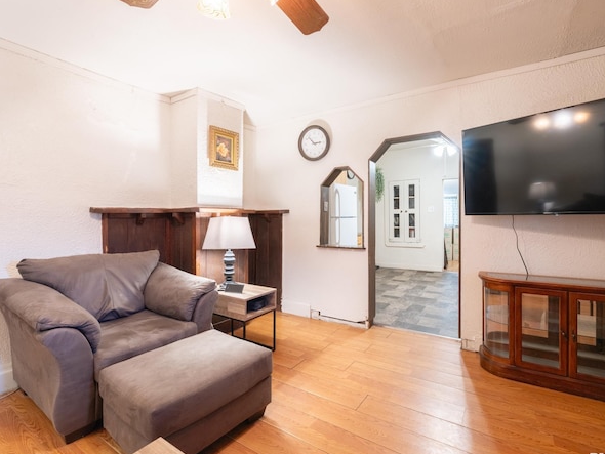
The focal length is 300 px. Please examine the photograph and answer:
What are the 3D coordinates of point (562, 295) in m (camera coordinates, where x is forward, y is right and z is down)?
(1.99, 1.78, 0.47)

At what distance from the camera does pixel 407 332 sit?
3066mm

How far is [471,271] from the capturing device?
265 cm

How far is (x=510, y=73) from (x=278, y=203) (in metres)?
2.68

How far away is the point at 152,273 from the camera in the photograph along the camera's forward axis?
2507mm

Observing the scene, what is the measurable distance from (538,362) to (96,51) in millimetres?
3972

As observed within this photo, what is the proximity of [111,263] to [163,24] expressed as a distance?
1743mm

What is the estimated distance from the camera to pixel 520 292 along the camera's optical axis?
2137mm

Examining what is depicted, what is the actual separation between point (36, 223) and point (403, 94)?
3342 mm

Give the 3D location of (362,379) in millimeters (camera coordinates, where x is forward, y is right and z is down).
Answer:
(2190, 444, 1124)

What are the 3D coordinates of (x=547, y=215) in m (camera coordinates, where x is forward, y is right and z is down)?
(2.20, 1.86, -0.09)

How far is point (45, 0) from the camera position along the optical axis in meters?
1.75

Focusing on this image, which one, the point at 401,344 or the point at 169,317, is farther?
the point at 401,344

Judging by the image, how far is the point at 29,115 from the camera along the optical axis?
226 centimetres

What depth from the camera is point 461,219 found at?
8.84 feet

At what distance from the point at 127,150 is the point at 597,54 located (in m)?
3.95

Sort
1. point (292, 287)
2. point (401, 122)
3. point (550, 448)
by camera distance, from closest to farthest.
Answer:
point (550, 448) < point (401, 122) < point (292, 287)

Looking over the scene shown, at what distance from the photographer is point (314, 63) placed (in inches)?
93.9

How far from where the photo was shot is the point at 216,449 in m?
1.55

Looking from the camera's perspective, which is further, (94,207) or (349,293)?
(349,293)

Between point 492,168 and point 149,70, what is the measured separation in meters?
2.97

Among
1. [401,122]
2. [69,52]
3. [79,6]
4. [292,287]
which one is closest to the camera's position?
[79,6]

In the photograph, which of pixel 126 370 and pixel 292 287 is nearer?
pixel 126 370
